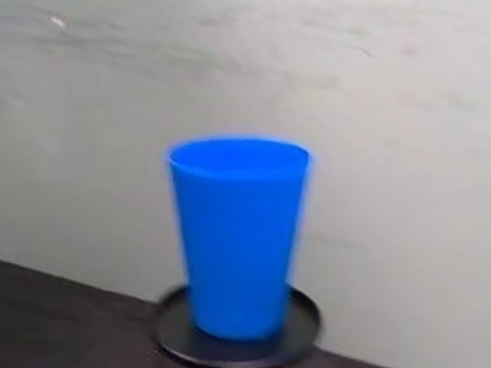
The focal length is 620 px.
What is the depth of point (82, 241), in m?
0.933
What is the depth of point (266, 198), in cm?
24.6
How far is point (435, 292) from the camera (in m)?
0.724
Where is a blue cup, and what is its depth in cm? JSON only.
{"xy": [238, 187], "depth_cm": 24.1}
